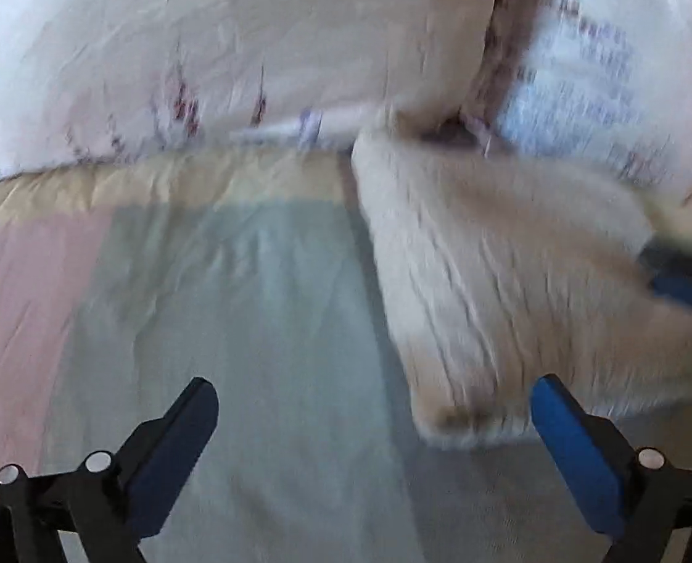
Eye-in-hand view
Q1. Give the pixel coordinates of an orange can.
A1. I can't tell, because I don't see any orange can.

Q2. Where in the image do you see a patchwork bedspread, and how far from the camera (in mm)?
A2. (230, 318), 191 mm

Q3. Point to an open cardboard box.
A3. I don't see an open cardboard box.

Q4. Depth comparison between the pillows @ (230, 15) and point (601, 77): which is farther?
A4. Probably point (601, 77).

